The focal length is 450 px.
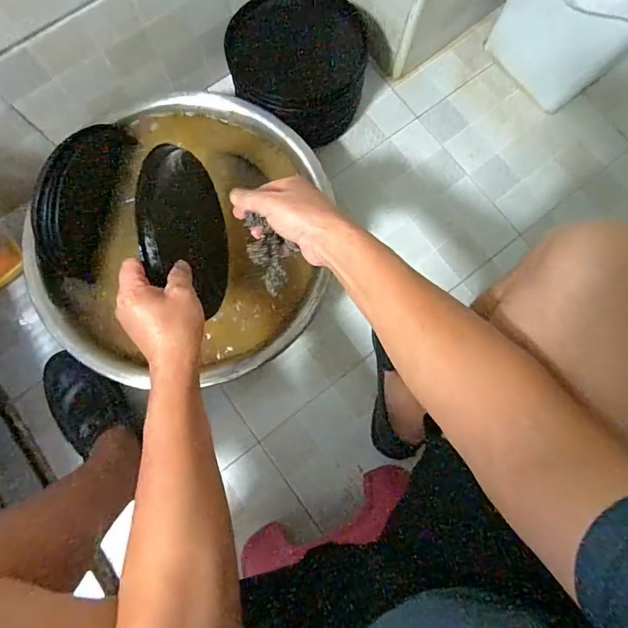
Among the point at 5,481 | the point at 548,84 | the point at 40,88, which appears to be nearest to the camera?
the point at 40,88

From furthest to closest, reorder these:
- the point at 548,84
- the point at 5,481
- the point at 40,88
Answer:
the point at 548,84
the point at 5,481
the point at 40,88

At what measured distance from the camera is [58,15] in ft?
1.729

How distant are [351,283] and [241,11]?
0.561m

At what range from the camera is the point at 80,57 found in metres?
0.593

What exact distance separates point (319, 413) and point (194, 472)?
41.2 centimetres

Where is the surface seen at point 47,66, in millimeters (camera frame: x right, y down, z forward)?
(-364, -340, 581)

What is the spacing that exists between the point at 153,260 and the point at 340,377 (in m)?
0.428

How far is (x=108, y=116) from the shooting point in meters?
0.686

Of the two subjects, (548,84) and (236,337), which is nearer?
(236,337)

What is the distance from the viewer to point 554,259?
0.379 meters

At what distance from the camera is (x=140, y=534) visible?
1.269ft

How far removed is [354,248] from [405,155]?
1.668ft

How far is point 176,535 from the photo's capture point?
385 millimetres

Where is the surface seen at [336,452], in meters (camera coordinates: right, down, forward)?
(0.039, 0.228, 0.804)

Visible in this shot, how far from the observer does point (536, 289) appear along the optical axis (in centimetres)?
38.8

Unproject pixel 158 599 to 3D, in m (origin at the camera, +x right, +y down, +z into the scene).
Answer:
(-0.115, 0.208, 0.362)

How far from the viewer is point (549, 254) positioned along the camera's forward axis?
0.385 m

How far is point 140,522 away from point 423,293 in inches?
11.94

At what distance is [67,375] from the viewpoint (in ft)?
2.442

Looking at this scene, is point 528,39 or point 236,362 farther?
point 528,39

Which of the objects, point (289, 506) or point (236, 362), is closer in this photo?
point (236, 362)

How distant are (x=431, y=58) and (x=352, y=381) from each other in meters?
0.651
